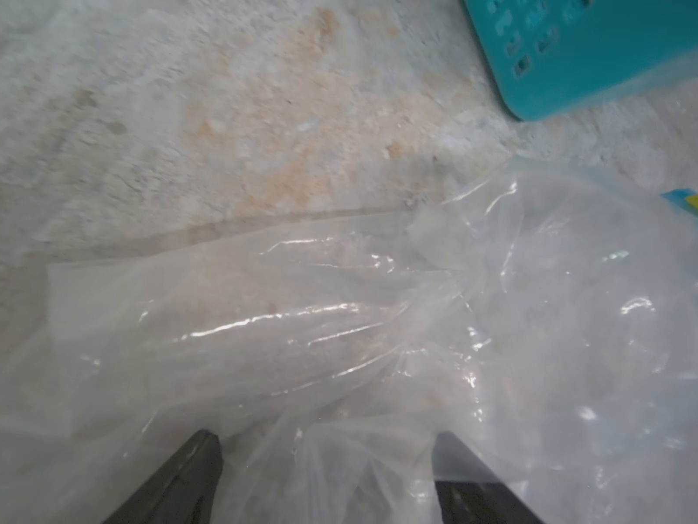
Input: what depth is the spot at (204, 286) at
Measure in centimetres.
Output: 9.8 cm
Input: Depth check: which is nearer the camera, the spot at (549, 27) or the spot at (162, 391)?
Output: the spot at (162, 391)
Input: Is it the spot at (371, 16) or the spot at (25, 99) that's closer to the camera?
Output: the spot at (25, 99)
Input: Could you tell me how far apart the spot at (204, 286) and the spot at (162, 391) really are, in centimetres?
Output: 3.4 cm
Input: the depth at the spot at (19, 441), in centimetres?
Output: 7.3 cm
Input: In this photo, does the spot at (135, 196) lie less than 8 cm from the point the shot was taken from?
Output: no
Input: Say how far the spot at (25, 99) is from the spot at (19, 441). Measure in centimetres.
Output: 10.1 cm
